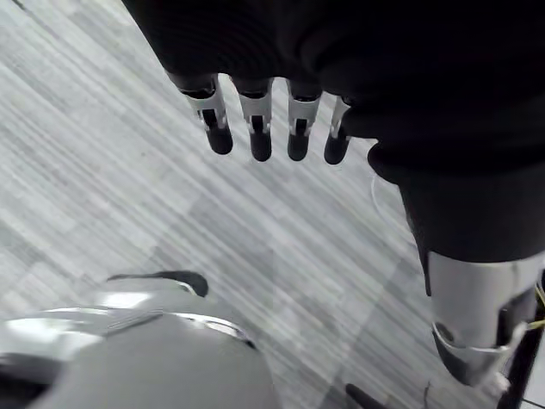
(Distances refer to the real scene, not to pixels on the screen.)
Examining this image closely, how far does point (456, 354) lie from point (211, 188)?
560mm

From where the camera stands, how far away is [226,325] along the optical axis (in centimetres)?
20.0

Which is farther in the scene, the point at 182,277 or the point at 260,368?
the point at 182,277

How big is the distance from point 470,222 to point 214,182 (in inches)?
23.31

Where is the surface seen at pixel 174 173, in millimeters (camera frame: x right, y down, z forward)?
(-224, -70, 607)

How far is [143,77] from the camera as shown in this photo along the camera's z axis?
0.64 m

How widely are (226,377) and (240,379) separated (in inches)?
0.64

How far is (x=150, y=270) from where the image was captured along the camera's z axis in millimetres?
553

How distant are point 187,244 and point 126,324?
45.0 centimetres

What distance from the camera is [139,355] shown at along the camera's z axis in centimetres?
12.9

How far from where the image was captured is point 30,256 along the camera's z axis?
50.5cm

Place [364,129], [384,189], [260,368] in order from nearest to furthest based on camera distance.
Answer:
[364,129] < [260,368] < [384,189]

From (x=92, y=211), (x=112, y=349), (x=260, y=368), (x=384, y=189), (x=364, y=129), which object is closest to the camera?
(x=364, y=129)

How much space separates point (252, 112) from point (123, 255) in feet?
1.72

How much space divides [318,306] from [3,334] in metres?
0.59

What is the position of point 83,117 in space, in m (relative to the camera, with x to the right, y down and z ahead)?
(-0.411, -0.188, 0.588)

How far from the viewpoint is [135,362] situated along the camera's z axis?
0.412 ft

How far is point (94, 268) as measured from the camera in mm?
529

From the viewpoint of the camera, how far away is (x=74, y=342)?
0.12 meters

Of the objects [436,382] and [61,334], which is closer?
[61,334]

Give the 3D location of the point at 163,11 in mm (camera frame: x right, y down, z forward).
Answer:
(-28, -49, 69)

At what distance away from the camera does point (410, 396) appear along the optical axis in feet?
2.07
